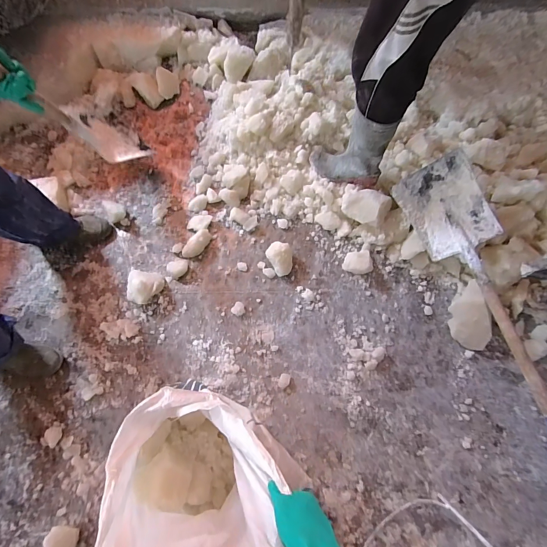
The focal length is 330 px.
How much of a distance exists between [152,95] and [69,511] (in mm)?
1511

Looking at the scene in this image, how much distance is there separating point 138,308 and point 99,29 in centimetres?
116.2

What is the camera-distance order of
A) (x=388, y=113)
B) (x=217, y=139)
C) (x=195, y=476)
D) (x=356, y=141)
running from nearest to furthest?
1. (x=195, y=476)
2. (x=388, y=113)
3. (x=356, y=141)
4. (x=217, y=139)

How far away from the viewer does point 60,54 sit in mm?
1312

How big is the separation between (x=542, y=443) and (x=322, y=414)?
0.692m

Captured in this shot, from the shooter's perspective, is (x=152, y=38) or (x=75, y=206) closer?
(x=75, y=206)

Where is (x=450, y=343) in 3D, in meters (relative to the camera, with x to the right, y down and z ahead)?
(0.612, 0.240, 1.150)

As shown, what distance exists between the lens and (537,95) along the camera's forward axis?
1.307 m

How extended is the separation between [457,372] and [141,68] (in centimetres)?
172.0

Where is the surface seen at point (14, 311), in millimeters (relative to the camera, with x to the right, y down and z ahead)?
(-889, 131, 1141)

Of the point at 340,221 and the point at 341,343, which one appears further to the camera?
the point at 340,221

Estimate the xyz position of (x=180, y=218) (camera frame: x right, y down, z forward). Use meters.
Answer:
(-0.360, -0.212, 1.283)

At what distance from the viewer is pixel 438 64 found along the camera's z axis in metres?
1.338

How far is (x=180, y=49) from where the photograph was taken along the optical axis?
4.633ft

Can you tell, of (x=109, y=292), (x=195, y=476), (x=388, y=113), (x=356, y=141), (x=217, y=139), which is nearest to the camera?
(x=195, y=476)

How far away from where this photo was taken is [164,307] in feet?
3.816

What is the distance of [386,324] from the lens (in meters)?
1.157

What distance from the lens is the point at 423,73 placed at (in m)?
0.829

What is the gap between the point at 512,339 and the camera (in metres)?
1.008

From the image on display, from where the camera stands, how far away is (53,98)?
1.323 metres

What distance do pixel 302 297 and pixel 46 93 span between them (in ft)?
4.151

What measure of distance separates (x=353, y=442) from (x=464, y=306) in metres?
0.567

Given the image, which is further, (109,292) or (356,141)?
(109,292)
